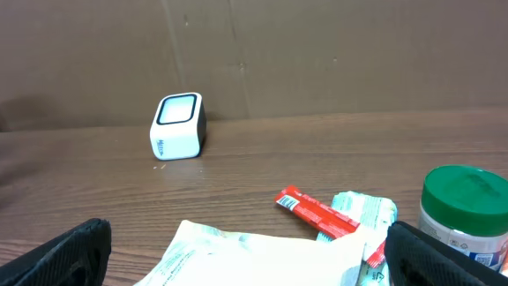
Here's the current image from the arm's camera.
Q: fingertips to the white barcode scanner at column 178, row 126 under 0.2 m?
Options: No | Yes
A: No
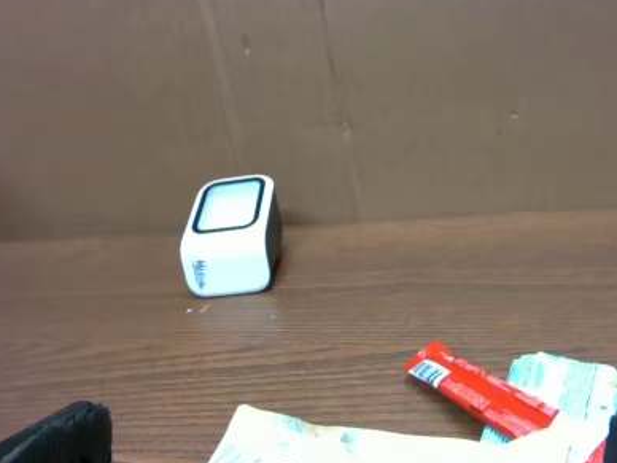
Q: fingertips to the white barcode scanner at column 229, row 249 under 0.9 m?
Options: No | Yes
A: Yes
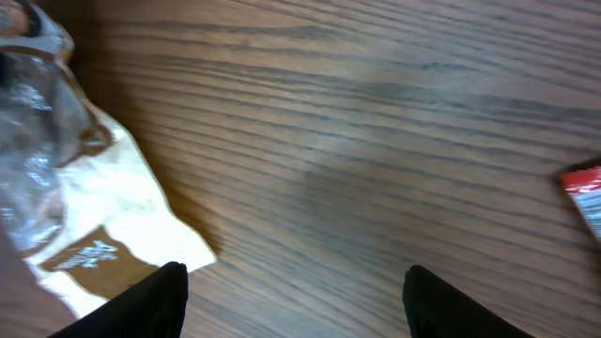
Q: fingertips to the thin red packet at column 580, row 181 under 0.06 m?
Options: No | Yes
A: No
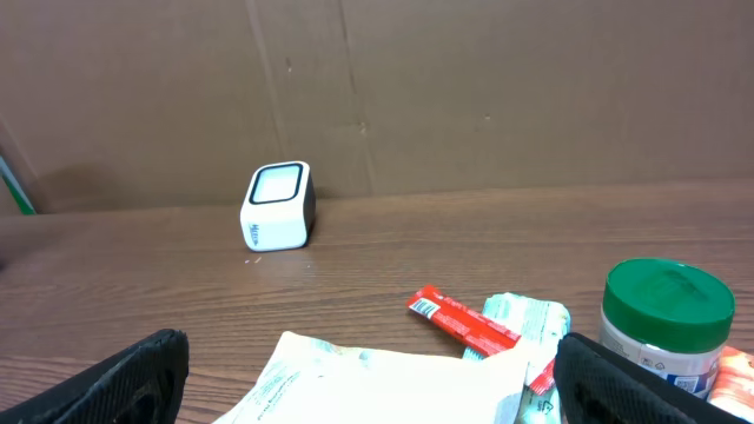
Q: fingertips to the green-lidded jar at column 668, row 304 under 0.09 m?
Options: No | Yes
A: No
